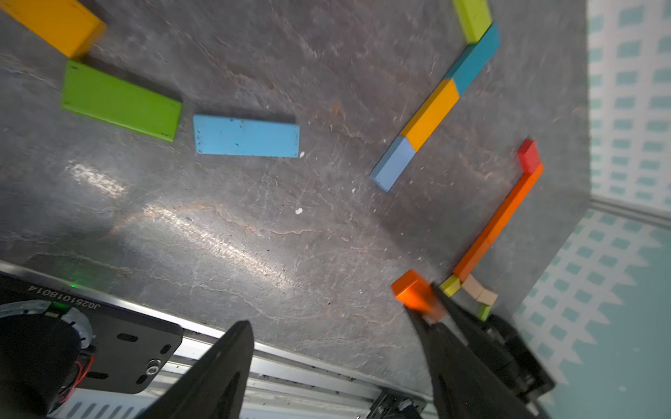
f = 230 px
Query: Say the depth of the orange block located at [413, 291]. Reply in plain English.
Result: It's about 22.8 centimetres away.
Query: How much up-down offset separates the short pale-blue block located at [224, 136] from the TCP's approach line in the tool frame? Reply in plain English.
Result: Roughly 4.7 centimetres up.
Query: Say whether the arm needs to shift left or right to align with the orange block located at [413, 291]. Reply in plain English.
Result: Right, I think.
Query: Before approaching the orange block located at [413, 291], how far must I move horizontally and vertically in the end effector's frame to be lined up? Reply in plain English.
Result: It's 7.4 centimetres right and 8.7 centimetres down.
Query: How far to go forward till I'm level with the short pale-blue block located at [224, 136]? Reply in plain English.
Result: Close to 13.7 centimetres.
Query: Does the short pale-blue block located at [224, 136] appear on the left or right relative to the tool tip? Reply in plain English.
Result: Left.
